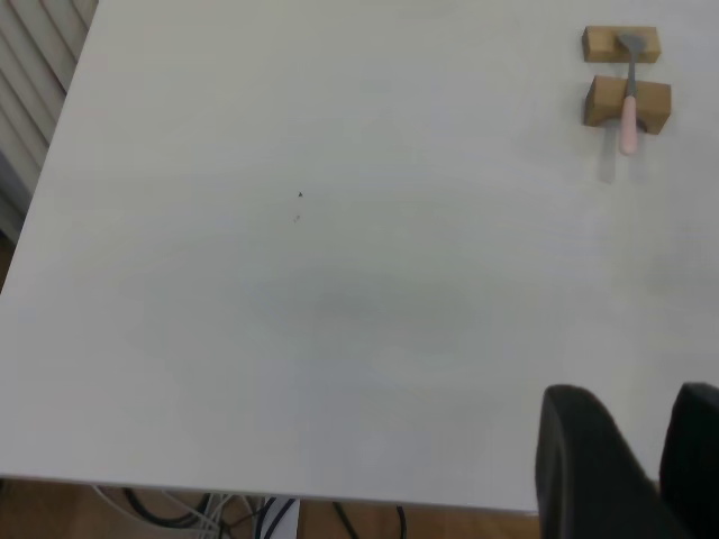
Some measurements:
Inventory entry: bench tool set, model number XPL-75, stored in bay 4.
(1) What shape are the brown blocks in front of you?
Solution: They are rectangular.
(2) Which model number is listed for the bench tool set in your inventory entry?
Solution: XPL-75
(3) Estimate the real-world distance between the spoon at pixel (630, 113) and the spot at pixel (564, 201). Report lengths in mm.
Solution: about 85 mm
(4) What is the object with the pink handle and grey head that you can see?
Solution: It is a small utensil that looks like a spatula or spoon.
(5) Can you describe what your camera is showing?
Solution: A pale tabletop holds a small pink-handled utensil resting on two brown blocks, with dark gripper fingers at the lower right and cables on the floor below the table edge.
